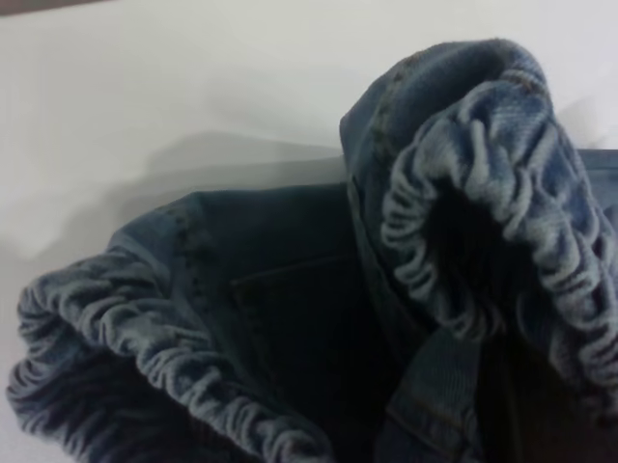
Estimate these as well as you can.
(1) Compare the surface at <581, 416> with the surface at <4, 446>: which one is closer to the camera?
Solution: the surface at <581, 416>
(2) The surface at <254, 97> vs the surface at <590, 95>, which is nearer the lens?
Solution: the surface at <254, 97>
(3) Find the depth of the surface at <261, 120>. Give it in cm.
Solution: roughly 33.9 cm
(4) Tell me the distance between the camera and the surface at <24, 186>. Give it in cm.
Solution: roughly 29.0 cm
(5) Where along the depth axis is the surface at <311, 116>, counting from the camera? Give it in cm.
Solution: roughly 35.6 cm
(6) what's the real distance the surface at <4, 446> to the surface at <581, 416>
Give it in cm.
Solution: roughly 25.5 cm
